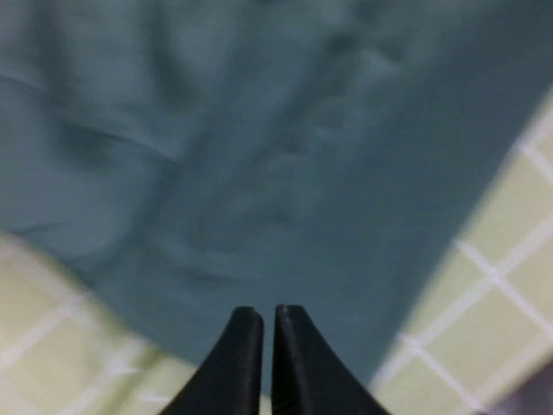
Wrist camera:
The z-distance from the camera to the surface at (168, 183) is twenty-three centimetres.
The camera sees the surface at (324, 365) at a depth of nine centimetres.
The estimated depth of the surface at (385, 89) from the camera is twenty-three centimetres.
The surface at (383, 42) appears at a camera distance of twenty-two centimetres.
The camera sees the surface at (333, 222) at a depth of twenty-three centimetres.
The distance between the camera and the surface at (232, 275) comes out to twenty-three centimetres.
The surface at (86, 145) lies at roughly twenty-two centimetres from the camera.
